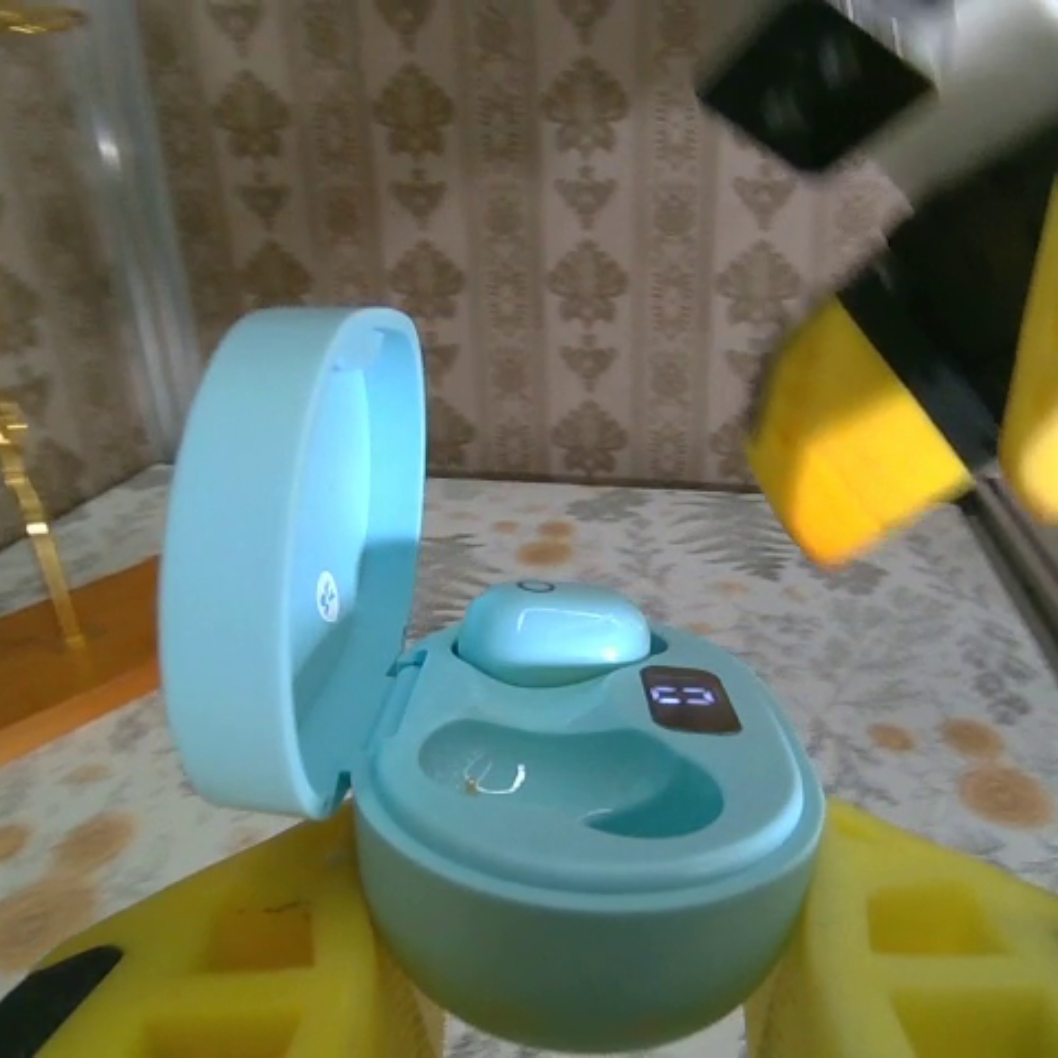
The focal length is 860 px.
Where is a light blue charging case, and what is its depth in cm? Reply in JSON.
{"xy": [594, 805], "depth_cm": 7.1}
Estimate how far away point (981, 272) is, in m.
0.20
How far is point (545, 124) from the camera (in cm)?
67.3
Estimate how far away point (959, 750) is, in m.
0.41
